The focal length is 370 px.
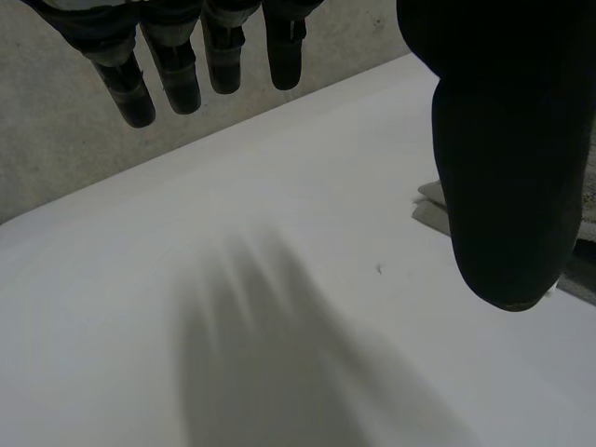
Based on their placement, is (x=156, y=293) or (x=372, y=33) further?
(x=372, y=33)

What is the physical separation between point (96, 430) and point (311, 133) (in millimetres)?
456

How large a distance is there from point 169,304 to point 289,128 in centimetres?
35.7

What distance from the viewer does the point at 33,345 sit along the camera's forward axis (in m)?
0.36

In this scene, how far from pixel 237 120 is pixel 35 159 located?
0.33 metres

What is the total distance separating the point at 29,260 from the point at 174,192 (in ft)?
0.68

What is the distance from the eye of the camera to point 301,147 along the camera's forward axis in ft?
1.79

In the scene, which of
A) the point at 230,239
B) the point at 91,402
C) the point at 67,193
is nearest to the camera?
the point at 91,402

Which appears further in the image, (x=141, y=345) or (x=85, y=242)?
(x=85, y=242)

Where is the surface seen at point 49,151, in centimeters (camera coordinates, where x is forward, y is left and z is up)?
(58.2, 40.0, 12.1)

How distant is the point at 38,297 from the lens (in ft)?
1.37

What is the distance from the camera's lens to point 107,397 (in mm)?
305

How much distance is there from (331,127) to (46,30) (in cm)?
43.8

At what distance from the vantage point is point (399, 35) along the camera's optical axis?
72.8 centimetres

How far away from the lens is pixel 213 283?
1.236ft

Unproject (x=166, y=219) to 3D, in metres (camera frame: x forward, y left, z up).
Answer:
(0.488, 0.177, 0.010)

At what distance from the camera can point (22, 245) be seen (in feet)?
1.69

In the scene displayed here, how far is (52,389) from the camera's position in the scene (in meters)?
0.32

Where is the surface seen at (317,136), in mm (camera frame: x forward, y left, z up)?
(559, -28, 138)

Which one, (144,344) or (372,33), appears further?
(372,33)

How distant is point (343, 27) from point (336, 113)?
0.659ft

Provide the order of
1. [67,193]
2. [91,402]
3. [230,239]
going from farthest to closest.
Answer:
[67,193]
[230,239]
[91,402]

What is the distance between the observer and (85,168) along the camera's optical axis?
24.03 inches
